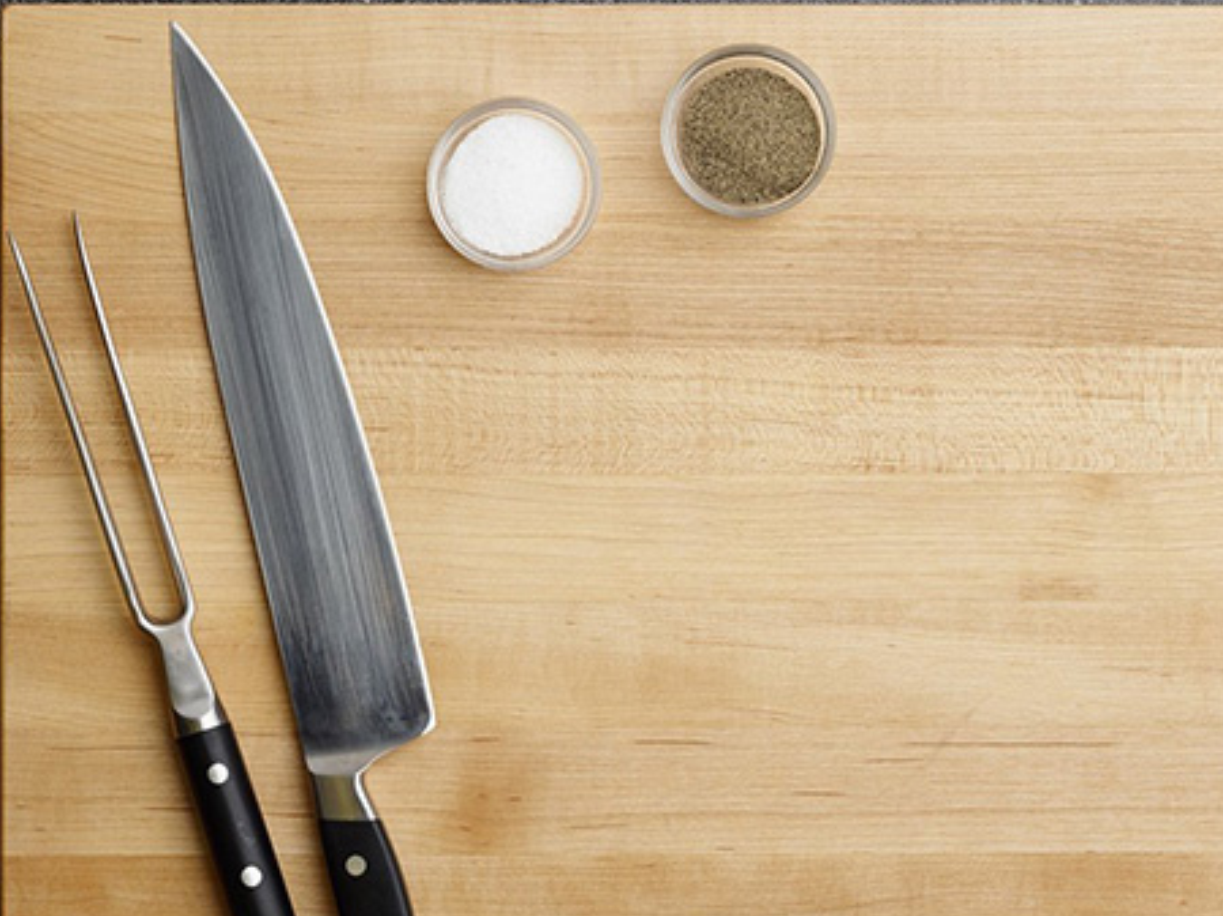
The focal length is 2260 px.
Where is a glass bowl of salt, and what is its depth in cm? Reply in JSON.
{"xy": [515, 183], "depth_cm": 78.2}
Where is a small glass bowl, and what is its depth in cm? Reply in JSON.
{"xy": [735, 63], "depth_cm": 79.3}
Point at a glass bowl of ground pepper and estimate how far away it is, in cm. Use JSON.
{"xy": [748, 131], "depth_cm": 78.1}
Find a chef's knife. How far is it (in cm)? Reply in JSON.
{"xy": [316, 555], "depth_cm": 79.5}
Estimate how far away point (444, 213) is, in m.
0.787
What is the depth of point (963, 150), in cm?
79.6
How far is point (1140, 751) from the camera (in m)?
0.803
